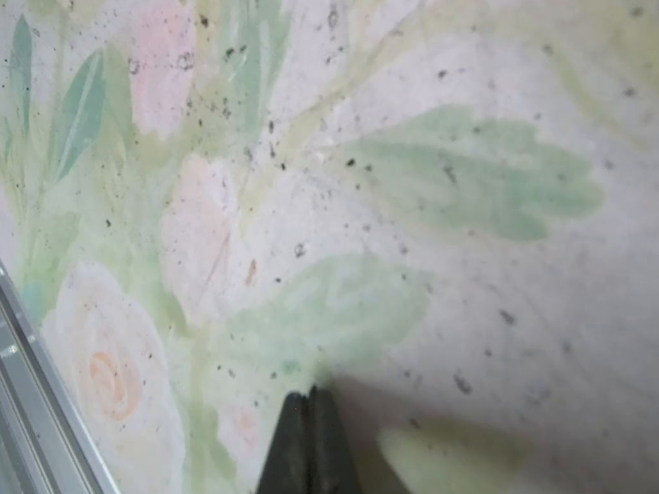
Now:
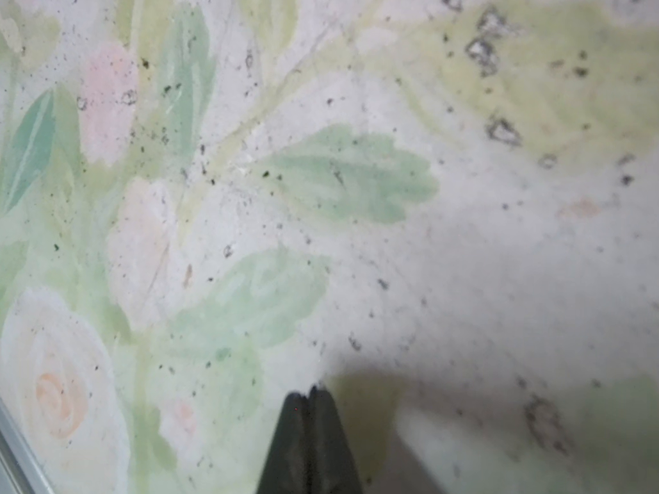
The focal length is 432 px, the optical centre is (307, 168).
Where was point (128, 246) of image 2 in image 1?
[184, 230]
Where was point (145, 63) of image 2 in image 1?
[203, 21]
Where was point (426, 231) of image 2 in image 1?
[576, 257]
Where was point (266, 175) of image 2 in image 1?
[350, 163]
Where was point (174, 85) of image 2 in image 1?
[238, 48]
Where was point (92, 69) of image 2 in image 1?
[144, 27]
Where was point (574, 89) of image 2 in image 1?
out of view
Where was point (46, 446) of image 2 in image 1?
[100, 425]
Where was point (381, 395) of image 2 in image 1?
[496, 452]
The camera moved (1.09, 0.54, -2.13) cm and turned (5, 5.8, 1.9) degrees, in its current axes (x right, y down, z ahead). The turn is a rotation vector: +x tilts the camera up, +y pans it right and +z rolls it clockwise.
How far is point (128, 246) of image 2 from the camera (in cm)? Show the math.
Same point in image 1: (184, 230)
Lens distortion: small
Corrected for the turn = (184, 230) rotated by (-5, -5.8, -1.9) degrees = (135, 277)
Parallax in y = 277 - 246 = 31 px
Pixels from centre = 277 - 168 = 109 px
Depth = (focal length × move down - pixels from centre × move ahead) / parallax = (432 × 0.54 - 109 × (-2.13)) / 31 = (233.28 - (-232.17)) / 31 = 465.45 / 31 = 15.0 cm
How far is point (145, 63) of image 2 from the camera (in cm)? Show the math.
Same point in image 1: (203, 21)
Lens distortion: small, but non-square pixels can throw off triangulation
Depth by eye ≈ 13.8 cm
